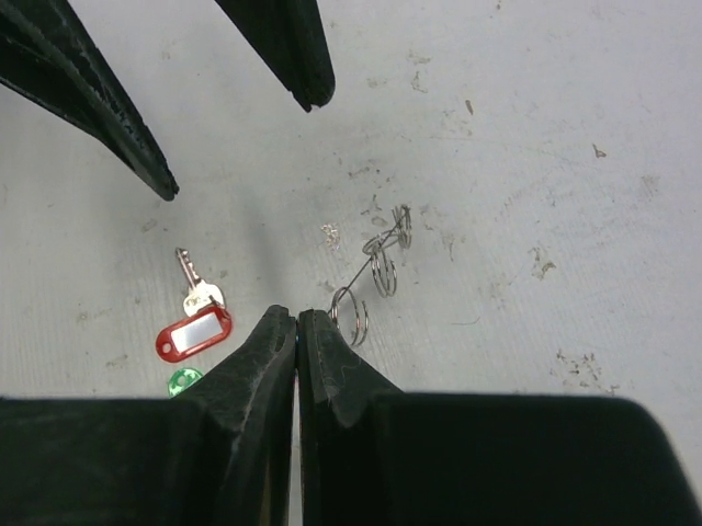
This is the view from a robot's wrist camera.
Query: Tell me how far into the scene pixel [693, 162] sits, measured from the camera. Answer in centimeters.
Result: Its depth is about 34.3cm.
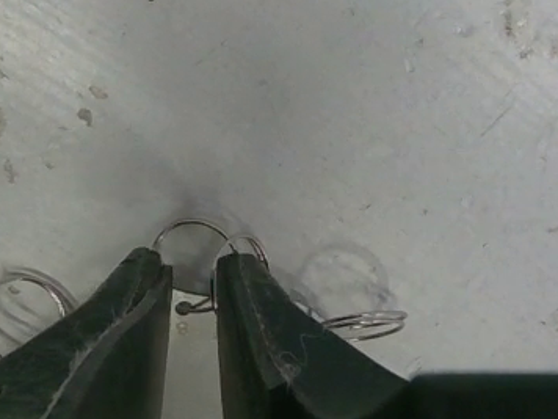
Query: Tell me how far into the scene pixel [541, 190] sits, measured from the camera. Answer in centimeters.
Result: Its depth is about 17.6cm.
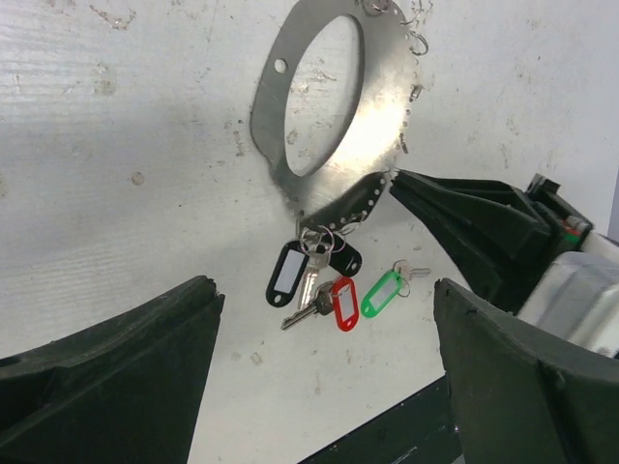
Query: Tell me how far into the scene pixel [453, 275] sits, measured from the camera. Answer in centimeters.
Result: Its depth is about 42.0cm.
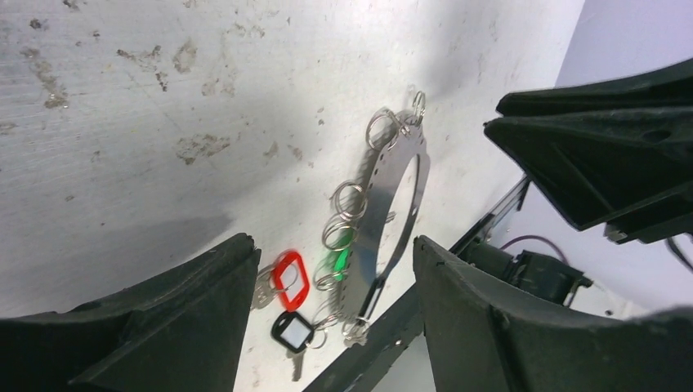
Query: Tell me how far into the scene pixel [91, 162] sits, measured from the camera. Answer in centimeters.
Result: Its depth is about 10.7cm.
